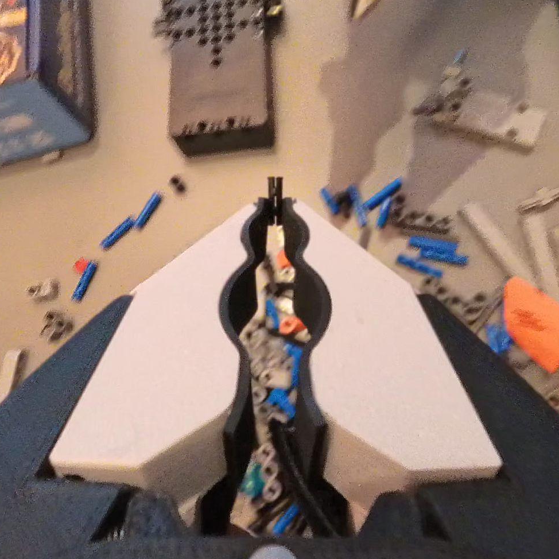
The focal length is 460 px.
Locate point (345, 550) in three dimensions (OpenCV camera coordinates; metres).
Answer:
(0.007, 0.030, 0.053)

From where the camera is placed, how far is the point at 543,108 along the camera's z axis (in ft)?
0.814

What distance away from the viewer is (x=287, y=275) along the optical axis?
247mm

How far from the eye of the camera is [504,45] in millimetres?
260

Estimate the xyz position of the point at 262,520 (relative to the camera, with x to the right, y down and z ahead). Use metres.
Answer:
(-0.007, 0.110, 0.221)

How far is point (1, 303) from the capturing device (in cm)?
27.3

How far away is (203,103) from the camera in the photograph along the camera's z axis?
0.255 metres

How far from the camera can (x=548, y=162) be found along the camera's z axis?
0.241 meters

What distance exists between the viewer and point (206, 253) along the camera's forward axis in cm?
10.8

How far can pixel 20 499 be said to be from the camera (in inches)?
2.42

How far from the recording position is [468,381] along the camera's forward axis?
7.7 cm
